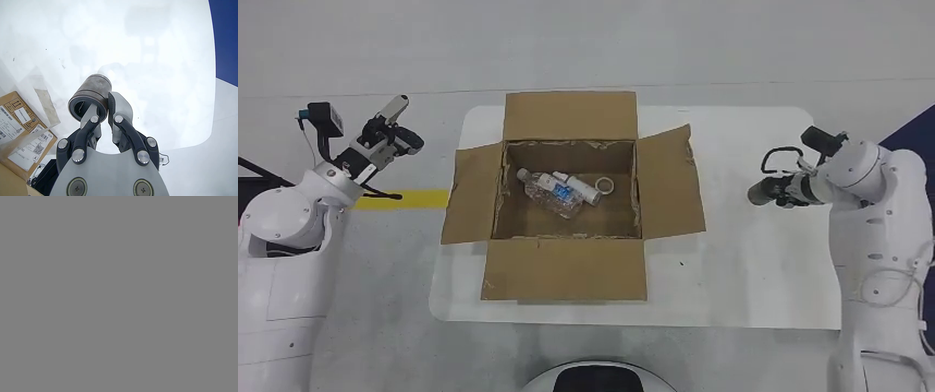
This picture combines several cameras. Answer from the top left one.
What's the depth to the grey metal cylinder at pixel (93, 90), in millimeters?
It's about 114mm away.
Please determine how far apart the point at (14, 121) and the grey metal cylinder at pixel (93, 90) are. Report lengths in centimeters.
I get 30.8cm.
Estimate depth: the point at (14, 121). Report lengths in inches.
Roughly 9.8in.
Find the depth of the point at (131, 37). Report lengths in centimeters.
Approximately 16.3cm.
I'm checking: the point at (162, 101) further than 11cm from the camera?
yes
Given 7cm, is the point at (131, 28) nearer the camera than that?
no
